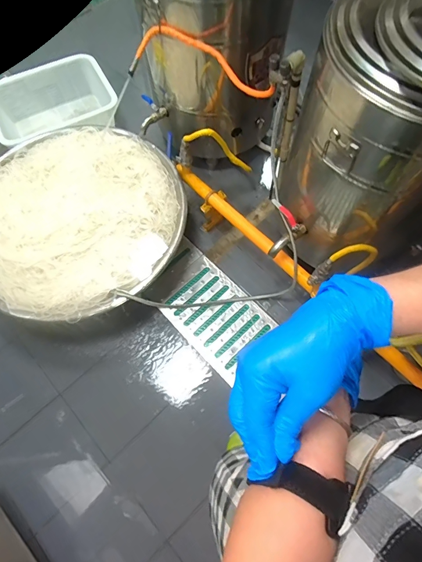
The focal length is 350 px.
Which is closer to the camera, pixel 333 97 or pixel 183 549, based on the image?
pixel 333 97

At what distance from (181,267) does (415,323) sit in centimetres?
124.1

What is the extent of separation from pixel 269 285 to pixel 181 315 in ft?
1.382

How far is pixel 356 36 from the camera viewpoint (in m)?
0.730

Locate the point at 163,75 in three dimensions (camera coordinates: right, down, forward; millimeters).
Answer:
(-182, -780, 1309)

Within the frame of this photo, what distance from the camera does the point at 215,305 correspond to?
1.374 metres

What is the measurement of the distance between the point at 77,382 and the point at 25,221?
625 mm

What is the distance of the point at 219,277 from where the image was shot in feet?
4.700

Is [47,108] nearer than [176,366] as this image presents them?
No

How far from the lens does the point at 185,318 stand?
4.413 feet

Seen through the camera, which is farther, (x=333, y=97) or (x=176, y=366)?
(x=176, y=366)

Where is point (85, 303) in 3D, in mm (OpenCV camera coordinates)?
(-421, 74, 1158)

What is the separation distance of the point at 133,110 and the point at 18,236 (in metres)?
0.945

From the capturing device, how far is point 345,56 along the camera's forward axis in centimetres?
73.1

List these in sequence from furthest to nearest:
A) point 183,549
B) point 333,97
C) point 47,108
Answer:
point 47,108, point 183,549, point 333,97

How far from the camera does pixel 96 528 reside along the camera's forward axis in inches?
42.45

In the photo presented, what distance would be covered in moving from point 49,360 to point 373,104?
1.309 metres

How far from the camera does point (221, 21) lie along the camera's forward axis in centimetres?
111.1

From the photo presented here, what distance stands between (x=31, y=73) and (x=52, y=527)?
1.917 metres

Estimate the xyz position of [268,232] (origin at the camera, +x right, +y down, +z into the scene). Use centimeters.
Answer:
(26.1, -22.0, 156.1)

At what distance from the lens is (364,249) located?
1.030 meters

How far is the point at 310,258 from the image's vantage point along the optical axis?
4.154ft

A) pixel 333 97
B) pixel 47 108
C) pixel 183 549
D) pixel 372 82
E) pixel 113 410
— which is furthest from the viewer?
pixel 47 108
